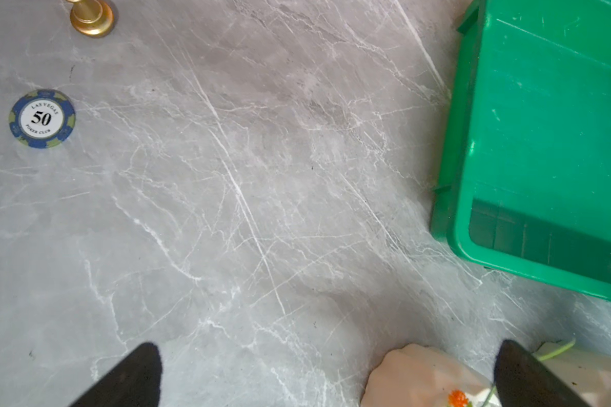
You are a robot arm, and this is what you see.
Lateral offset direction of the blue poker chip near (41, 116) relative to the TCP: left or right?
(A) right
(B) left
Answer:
B
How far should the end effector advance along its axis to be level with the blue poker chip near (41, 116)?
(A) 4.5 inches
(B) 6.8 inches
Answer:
B
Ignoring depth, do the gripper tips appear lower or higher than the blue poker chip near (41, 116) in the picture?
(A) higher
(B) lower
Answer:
B
